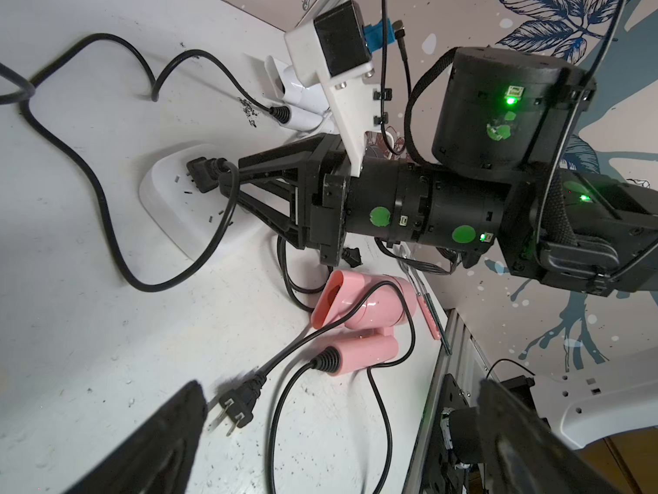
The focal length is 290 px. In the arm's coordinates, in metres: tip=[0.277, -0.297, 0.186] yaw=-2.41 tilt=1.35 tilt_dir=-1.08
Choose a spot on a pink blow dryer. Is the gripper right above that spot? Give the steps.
Pink blow dryer: pixel (374, 347)
Spot straight below the gripper: (134, 460)
Gap right in the picture ≈ 0.208 m
Gap up in the picture ≈ 0.121 m
Picture right, in the arm's axes = (cos(yaw), sin(yaw)) = (cos(-2.41), sin(-2.41)) = (-0.744, -0.668)
Picture up, in the arm's axes = (-sin(yaw), cos(yaw)) = (0.668, -0.744)
Move = gap right * picture right + gap up * picture up = 0.208 * (-0.744, -0.668) + 0.121 * (0.668, -0.744) = (-0.074, -0.229) m
New position = tip + move = (0.277, -0.297) + (-0.074, -0.229) = (0.203, -0.526) m
Distance to move = sqrt((-0.074)^2 + (-0.229)^2) = 0.241 m
Lined up (within 0.02 m)? 0.241 >= 0.02, so no
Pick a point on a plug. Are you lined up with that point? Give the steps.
Plug: pixel (238, 402)
Spot straight below the gripper: (134, 460)
Gap right in the picture ≈ 0.052 m
Gap up in the picture ≈ 0.037 m
Picture right, in the arm's axes = (cos(yaw), sin(yaw)) = (cos(-2.41), sin(-2.41)) = (-0.744, -0.668)
Picture up, in the arm's axes = (-sin(yaw), cos(yaw)) = (0.668, -0.744)
Move = gap right * picture right + gap up * picture up = 0.052 * (-0.744, -0.668) + 0.037 * (0.668, -0.744) = (-0.014, -0.062) m
New position = tip + move = (0.277, -0.297) + (-0.014, -0.062) = (0.263, -0.359) m
Distance to move = sqrt((-0.014)^2 + (-0.062)^2) = 0.064 m
Lined up (within 0.02 m)? 0.064 >= 0.02, so no
